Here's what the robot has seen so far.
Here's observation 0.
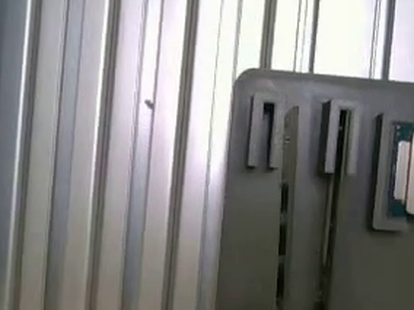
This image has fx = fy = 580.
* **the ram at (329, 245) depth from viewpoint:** 27.9 centimetres
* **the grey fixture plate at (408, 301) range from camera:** 28.6 centimetres
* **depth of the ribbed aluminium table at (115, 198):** 30.1 centimetres
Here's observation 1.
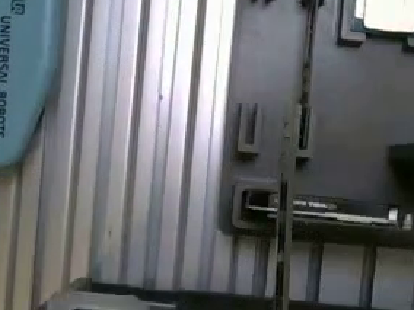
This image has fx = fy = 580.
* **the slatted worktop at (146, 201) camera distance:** 41.5 centimetres
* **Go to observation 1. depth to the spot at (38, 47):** 38.0 centimetres
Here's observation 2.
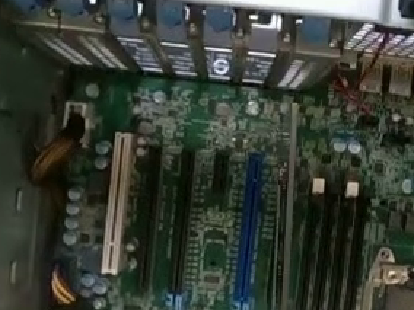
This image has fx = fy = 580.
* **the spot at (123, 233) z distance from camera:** 35.1 centimetres
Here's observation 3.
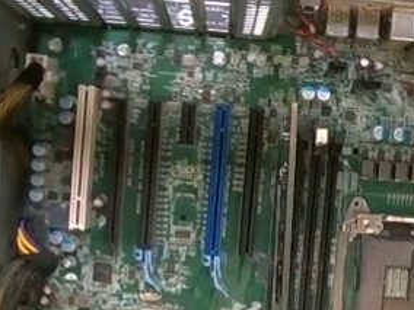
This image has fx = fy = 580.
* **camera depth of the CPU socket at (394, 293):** 34.7 centimetres
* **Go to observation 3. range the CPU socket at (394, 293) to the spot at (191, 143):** 15.6 centimetres
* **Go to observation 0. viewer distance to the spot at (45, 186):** 30.1 centimetres
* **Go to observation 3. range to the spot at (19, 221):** 33.6 centimetres
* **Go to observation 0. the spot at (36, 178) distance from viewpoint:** 30.1 centimetres
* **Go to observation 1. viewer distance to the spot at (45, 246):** 41.4 centimetres
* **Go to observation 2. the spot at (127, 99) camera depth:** 36.2 centimetres
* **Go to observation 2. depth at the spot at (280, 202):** 35.2 centimetres
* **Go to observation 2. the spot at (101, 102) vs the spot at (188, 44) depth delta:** 9.7 centimetres
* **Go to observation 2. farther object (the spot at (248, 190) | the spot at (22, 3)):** The spot at (248, 190)
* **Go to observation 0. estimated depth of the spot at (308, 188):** 28.9 centimetres
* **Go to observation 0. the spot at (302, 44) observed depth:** 30.2 centimetres
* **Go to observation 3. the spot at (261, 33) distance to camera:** 34.1 centimetres
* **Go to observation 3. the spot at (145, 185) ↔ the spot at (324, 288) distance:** 12.7 centimetres
